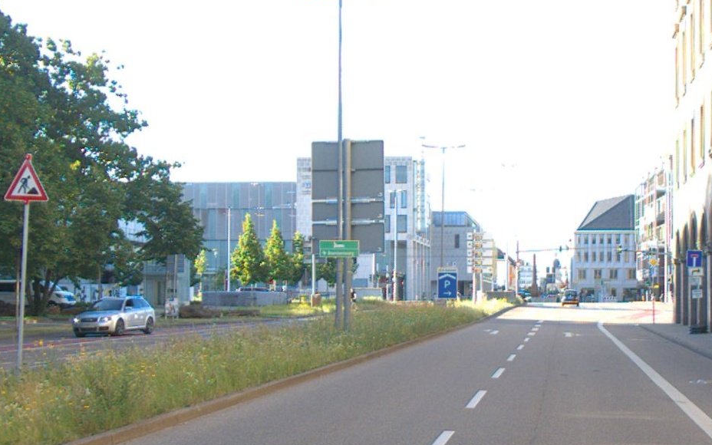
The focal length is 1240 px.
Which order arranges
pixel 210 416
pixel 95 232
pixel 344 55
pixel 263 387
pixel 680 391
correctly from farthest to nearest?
pixel 95 232
pixel 344 55
pixel 680 391
pixel 263 387
pixel 210 416

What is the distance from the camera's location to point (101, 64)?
239 ft

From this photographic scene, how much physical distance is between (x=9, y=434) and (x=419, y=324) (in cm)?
2805

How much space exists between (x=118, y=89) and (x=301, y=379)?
53367 mm

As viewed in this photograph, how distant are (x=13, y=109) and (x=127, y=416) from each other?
169ft

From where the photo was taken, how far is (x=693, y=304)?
2112 inches

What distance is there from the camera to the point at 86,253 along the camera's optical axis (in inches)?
2290

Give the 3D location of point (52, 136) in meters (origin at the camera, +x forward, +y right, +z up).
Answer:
(71.80, -17.44, 4.64)

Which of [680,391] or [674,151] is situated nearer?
[680,391]

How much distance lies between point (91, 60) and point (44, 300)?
13167 mm

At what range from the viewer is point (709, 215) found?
46.4 m

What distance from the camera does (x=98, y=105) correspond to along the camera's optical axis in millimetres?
67413

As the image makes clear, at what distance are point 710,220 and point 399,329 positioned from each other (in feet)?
59.0

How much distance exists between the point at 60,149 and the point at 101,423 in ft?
168

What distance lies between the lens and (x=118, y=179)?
66.5 m

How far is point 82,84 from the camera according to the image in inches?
2893

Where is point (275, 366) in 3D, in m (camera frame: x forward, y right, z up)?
(19.55, -1.27, -2.17)

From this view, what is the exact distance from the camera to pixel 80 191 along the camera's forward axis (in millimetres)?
61854

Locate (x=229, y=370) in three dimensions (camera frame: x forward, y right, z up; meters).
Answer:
(17.30, -1.76, -1.97)

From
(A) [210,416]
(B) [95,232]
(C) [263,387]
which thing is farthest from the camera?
(B) [95,232]

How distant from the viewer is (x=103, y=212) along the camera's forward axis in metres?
58.5

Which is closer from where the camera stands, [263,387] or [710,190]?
[263,387]

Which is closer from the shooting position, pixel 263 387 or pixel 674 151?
pixel 263 387
